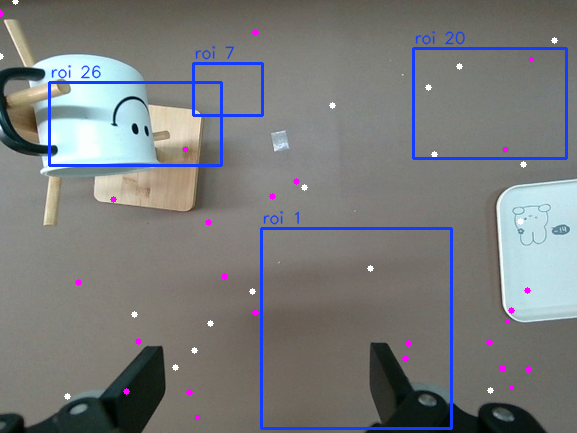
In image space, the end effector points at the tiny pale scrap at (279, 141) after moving up.
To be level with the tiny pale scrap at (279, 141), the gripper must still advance 400 millimeters.
